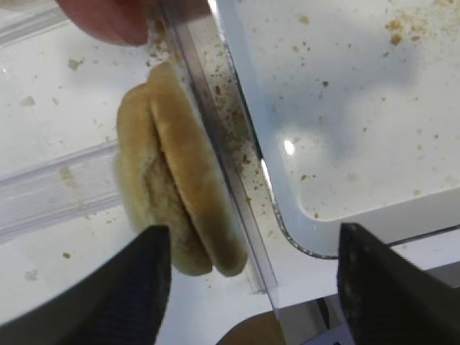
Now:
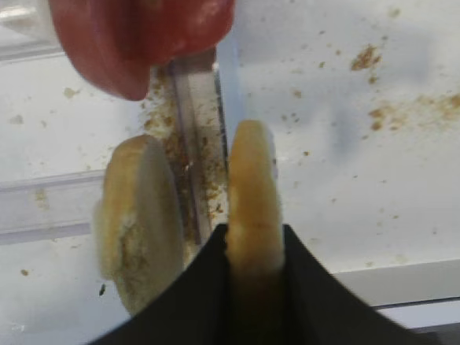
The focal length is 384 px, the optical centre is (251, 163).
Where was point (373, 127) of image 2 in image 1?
[393, 41]
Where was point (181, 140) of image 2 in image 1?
[193, 90]
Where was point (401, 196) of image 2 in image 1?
[435, 112]
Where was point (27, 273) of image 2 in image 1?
[69, 256]
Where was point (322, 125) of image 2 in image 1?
[336, 49]
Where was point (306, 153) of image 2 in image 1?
[325, 84]
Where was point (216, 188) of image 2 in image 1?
[239, 139]
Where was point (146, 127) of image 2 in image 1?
hidden
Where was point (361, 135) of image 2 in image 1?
[381, 53]
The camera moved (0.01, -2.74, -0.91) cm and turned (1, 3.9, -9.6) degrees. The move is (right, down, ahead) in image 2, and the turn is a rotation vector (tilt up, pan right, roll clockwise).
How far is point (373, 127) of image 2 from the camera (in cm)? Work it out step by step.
Match in image 1: (393, 41)
Lens distortion: small
Without the rotation = (393, 41) rotated by (-1, -3.9, 9.6) degrees = (381, 74)
Shift in y = 74 - 127 = -53 px
Pixels from centre = 74 - 163 = -89 px
Depth = (focal length * move down - pixels from centre * move ahead) / shift = (384 * (-2.74) - (-89) * (-0.91)) / (-53) = (-1052.16 - 80.99) / (-53) = -1133.15 / (-53) = 21.4 cm
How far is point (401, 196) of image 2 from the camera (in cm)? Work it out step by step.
Match in image 1: (435, 112)
Lens distortion: small
Without the rotation = (435, 112) rotated by (-1, -3.9, 9.6) degrees = (409, 148)
Shift in y = 148 - 196 = -48 px
Pixels from centre = 148 - 163 = -15 px
Depth = (focal length * move down - pixels from centre * move ahead) / shift = (384 * (-2.74) - (-15) * (-0.91)) / (-48) = (-1052.16 - 13.65) / (-48) = -1065.81 / (-48) = 22.2 cm
